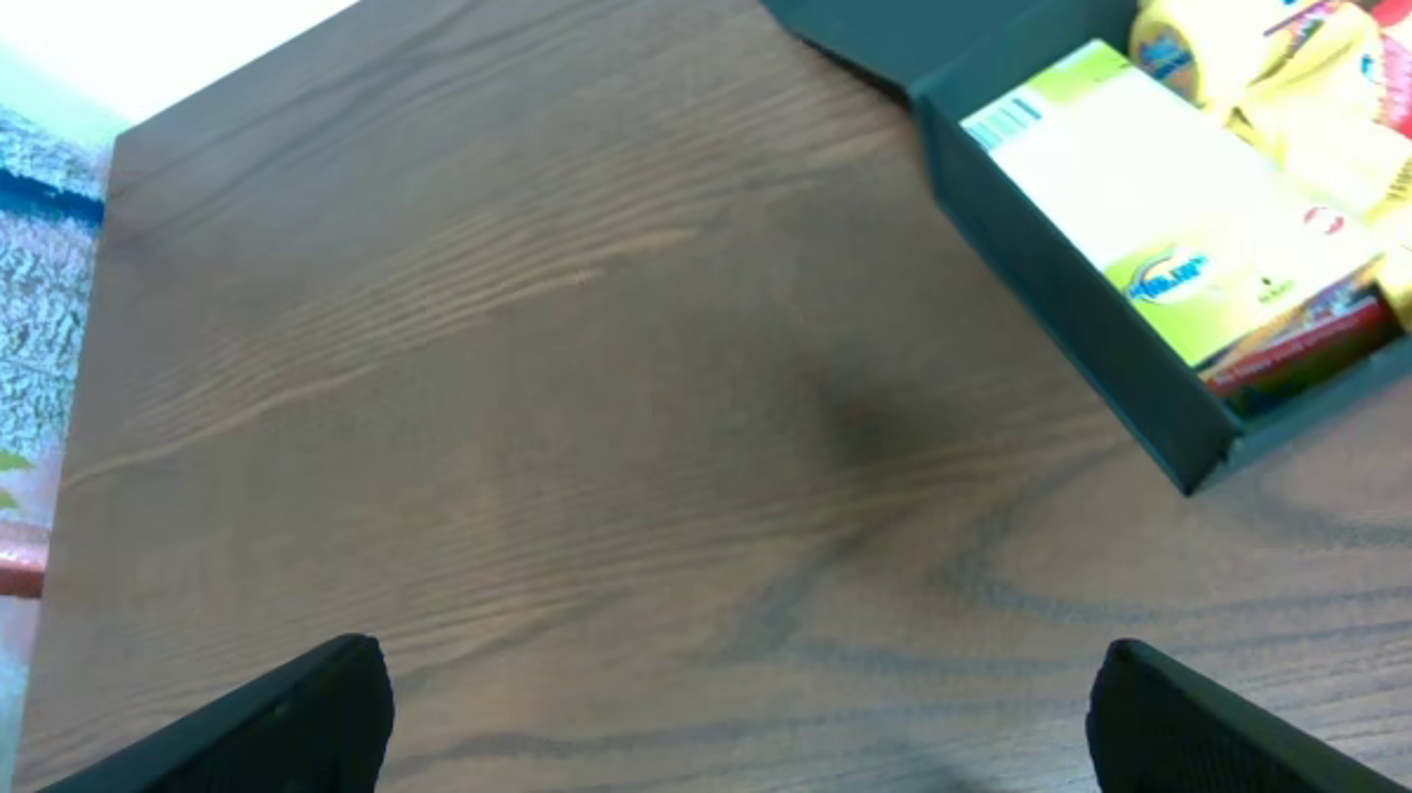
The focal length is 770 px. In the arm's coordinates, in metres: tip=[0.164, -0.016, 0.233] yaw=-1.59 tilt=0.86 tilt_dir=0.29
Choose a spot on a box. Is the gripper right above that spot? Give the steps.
Box: pixel (1001, 29)
Where the gripper would land: (927, 688)
Offset right in the image ≈ 0.057 m
Offset up in the image ≈ 0.265 m
Image right, in the arm's axes = (cos(yaw), sin(yaw)) = (cos(-1.59), sin(-1.59)) = (-0.019, -1.000)
Image up, in the arm's axes = (-sin(yaw), cos(yaw)) = (1.000, -0.019)
Move = offset right × image right + offset up × image up = 0.057 × (-0.019, -1.000) + 0.265 × (1.000, -0.019) = (0.264, -0.062) m
New position = tip + move = (0.164, -0.016) + (0.264, -0.062) = (0.428, -0.078) m
Distance to move = √(0.264² + (-0.062)²) = 0.271 m
Lined up (within 0.02 m)? 0.271 ≥ 0.02, so no
